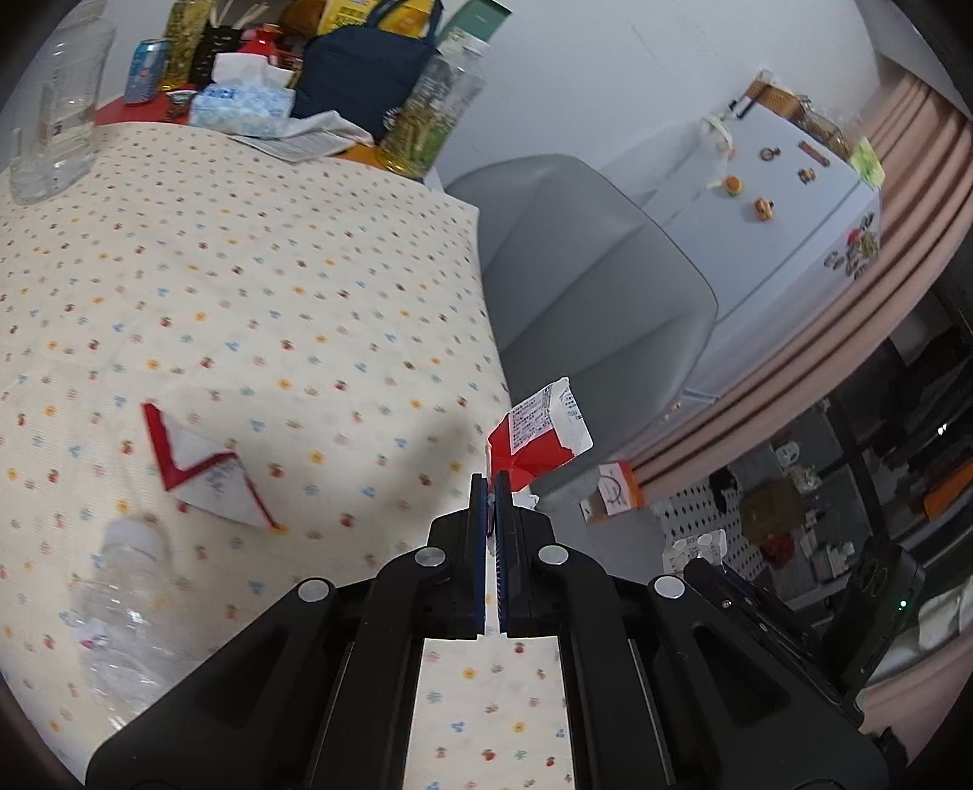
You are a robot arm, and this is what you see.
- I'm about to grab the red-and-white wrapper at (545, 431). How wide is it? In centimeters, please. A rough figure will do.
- Somewhere near 4 cm.
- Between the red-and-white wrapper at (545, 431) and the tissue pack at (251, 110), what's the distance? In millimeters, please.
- The distance is about 494 mm.
